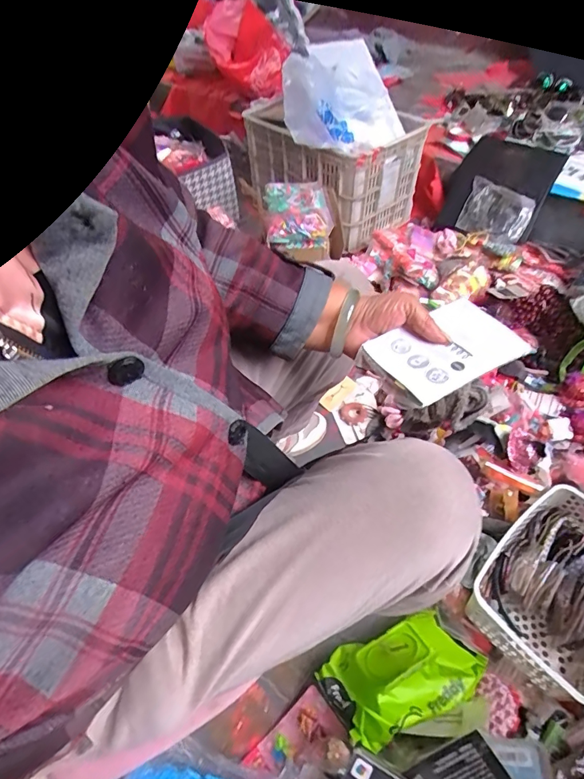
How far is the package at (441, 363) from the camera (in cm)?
42.5
